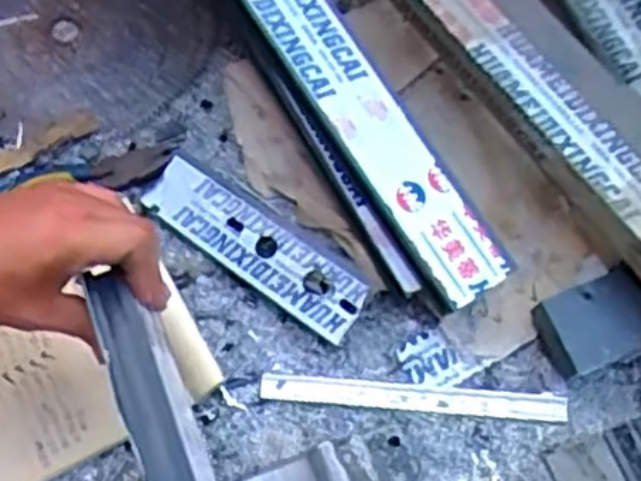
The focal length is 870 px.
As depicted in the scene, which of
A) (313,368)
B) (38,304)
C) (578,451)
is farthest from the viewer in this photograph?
(313,368)

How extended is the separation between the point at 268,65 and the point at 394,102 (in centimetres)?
10.8

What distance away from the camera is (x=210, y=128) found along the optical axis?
30.76 inches

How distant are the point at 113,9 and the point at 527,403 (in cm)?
52.7

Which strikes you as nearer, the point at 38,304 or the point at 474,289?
the point at 38,304

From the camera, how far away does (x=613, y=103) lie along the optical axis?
734mm

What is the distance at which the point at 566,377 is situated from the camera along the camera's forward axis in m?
0.689

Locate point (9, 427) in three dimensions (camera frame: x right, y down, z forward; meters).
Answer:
(-0.239, 0.144, 0.652)

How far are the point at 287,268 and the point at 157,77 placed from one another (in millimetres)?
231

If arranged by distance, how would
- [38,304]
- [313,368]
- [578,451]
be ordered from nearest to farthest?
1. [38,304]
2. [578,451]
3. [313,368]

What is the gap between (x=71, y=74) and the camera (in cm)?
77.3

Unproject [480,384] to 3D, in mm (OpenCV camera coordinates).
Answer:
(125, 113, 694)

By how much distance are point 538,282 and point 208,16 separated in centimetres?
37.8

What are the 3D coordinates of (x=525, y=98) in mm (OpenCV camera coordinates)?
(152, -106, 659)

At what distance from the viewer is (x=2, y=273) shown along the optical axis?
1.648ft

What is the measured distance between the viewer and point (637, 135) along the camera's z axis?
2.202 ft

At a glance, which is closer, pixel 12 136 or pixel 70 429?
pixel 70 429

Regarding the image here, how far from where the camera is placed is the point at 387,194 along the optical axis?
65.7 cm

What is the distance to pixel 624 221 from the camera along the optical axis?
644 mm

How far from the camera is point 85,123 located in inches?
29.75

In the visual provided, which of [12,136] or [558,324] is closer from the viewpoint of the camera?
[558,324]

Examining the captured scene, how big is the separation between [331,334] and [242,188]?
148mm

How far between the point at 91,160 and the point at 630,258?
0.447 m
